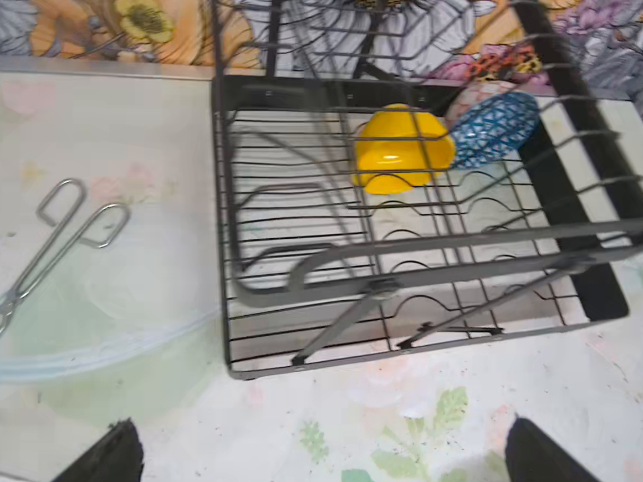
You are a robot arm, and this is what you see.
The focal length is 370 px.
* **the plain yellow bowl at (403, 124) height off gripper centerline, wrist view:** up 12mm
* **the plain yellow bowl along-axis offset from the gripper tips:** 306mm
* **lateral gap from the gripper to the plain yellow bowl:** right 79mm
